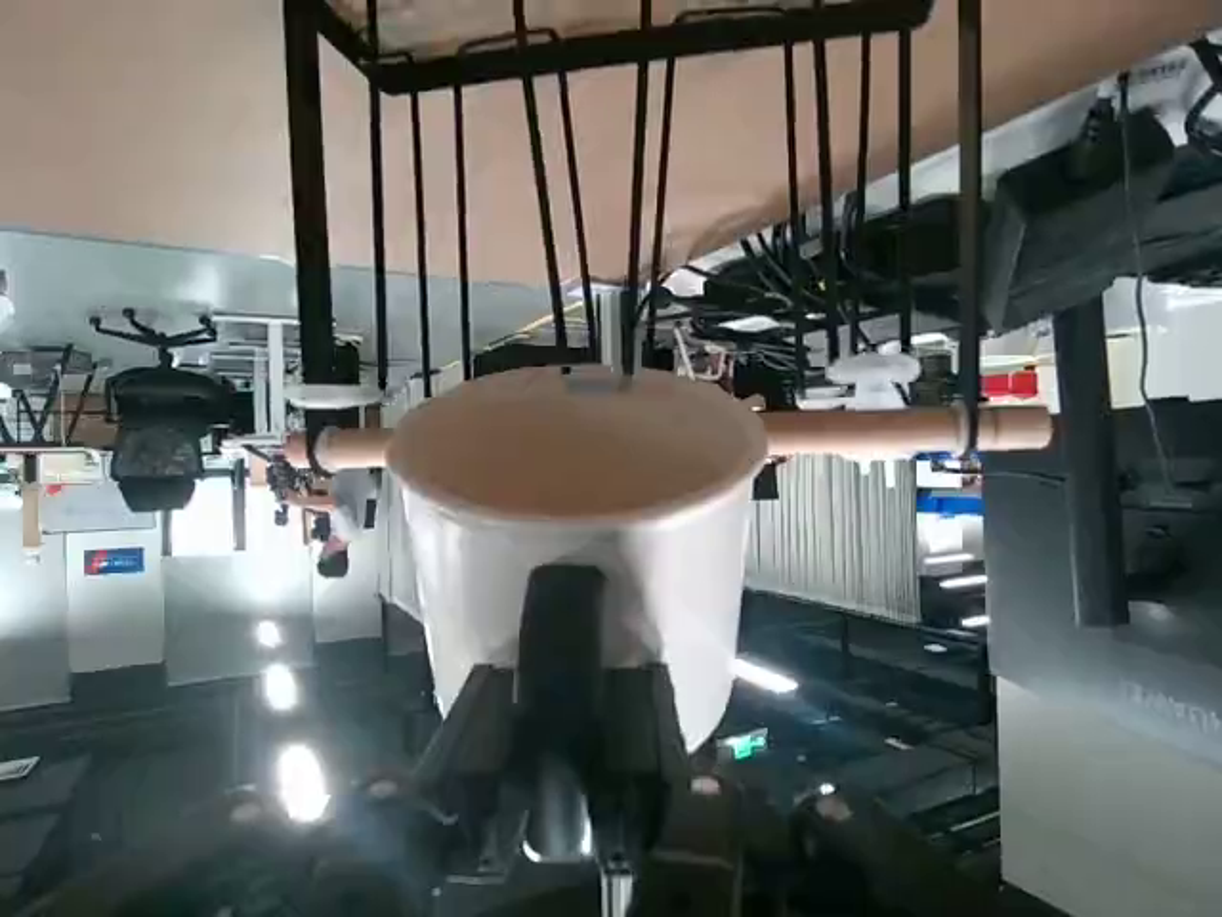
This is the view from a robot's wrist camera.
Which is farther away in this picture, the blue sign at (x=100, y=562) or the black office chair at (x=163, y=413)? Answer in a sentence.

The blue sign lies farther out.

